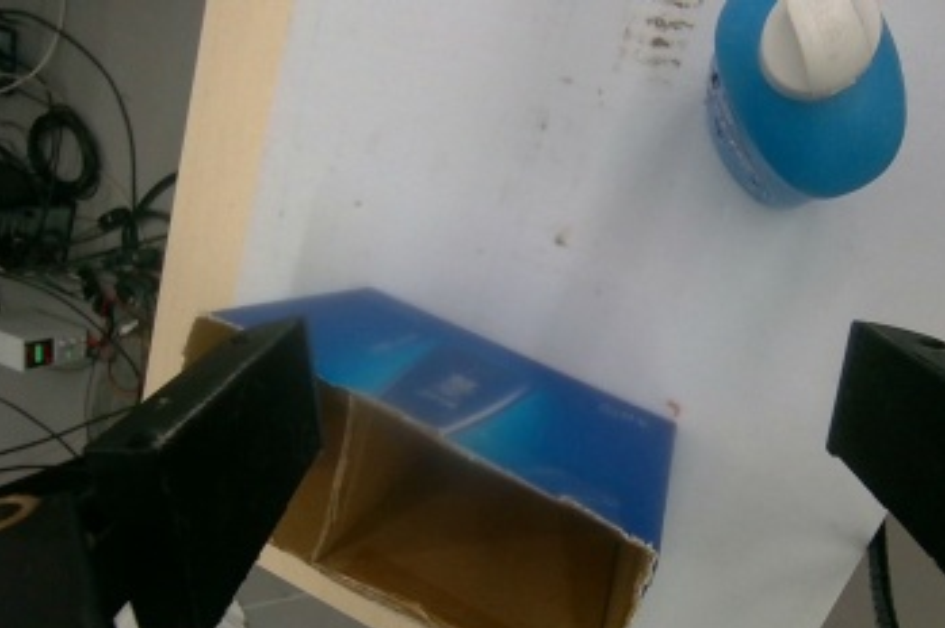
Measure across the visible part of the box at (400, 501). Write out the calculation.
Real size ≈ 17.2 cm
Edges: (360, 592), (473, 337)
Apparent size = √((473 − 360)² + (592 − 337)²) = 279 px
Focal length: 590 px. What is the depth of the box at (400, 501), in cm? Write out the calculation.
Depth = focal length × real size ÷ apparent size = 590 × 17.2 ÷ 279 = 36.4 cm
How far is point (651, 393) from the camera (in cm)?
39.6
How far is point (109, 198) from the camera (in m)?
1.412
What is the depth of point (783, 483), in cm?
38.0
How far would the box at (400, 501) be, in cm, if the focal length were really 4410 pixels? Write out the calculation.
Depth = focal length × real size ÷ apparent size = 4410 × 17.2 ÷ 279 = 271.9 cm
